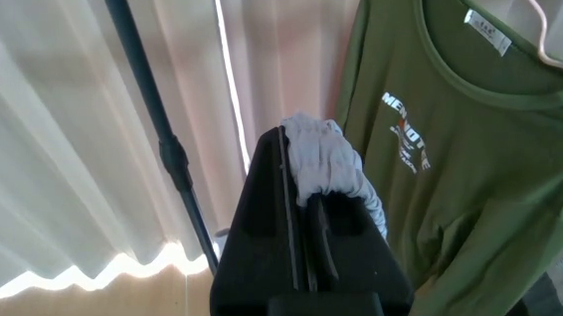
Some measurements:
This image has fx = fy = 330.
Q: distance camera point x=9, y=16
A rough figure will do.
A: 44 cm
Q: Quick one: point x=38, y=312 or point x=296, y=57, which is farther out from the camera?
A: Point x=38, y=312
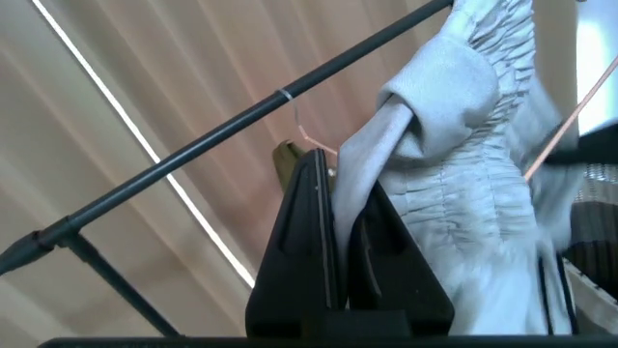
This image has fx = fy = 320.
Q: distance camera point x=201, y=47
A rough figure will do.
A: 57 cm
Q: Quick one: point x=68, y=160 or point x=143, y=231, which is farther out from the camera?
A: Point x=143, y=231
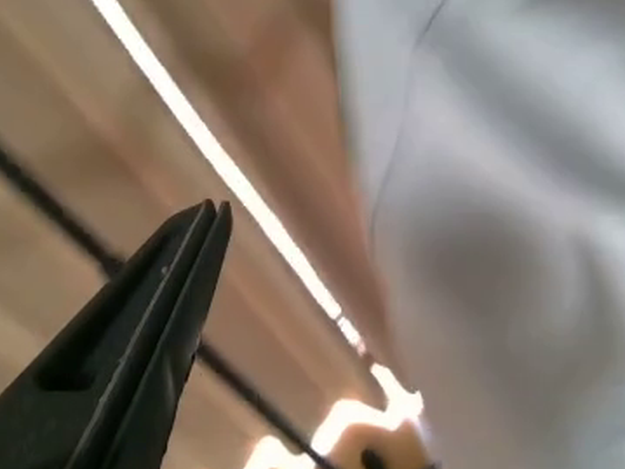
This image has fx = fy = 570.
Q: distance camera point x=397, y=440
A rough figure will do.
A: 114 cm
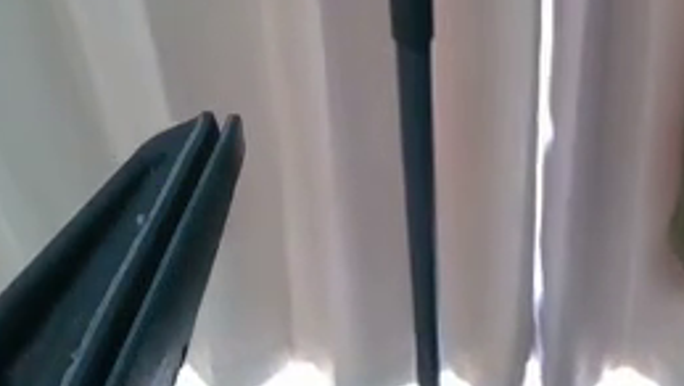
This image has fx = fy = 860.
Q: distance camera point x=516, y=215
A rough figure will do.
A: 80 cm
